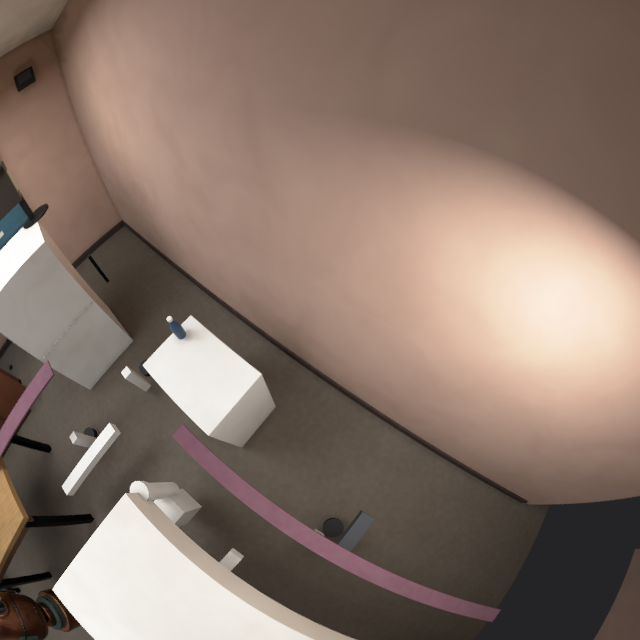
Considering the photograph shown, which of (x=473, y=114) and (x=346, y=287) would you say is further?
(x=346, y=287)

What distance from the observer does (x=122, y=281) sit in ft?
8.011

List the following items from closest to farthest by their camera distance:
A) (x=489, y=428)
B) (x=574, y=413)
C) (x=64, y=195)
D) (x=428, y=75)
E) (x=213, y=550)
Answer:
(x=428, y=75) → (x=574, y=413) → (x=489, y=428) → (x=213, y=550) → (x=64, y=195)

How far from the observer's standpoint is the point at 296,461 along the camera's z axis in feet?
5.755

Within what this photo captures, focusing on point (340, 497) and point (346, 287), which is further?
point (340, 497)

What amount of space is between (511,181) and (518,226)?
0.360ft

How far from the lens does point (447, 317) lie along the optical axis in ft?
2.793

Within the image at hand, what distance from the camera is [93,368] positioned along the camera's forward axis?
1791 mm

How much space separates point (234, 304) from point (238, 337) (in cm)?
27.6

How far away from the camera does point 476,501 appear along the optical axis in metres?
1.593

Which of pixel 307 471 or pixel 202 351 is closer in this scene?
pixel 202 351

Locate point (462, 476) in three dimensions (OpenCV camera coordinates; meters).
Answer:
(1.108, 1.217, 1.707)

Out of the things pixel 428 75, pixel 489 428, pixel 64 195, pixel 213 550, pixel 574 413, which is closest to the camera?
pixel 428 75

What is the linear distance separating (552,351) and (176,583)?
5.492 ft

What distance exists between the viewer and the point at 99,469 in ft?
4.953

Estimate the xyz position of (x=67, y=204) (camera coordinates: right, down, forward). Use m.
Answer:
(-2.903, -1.328, 2.020)

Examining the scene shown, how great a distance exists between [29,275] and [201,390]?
1.352m

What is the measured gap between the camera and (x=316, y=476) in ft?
5.600

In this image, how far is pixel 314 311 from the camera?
1.400 m

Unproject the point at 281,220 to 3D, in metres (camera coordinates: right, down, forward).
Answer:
(-0.150, -0.388, 1.022)

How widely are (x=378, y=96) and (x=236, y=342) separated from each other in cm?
202.4

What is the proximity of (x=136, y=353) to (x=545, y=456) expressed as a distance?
3.039 metres

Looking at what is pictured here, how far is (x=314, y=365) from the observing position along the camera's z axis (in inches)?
79.11
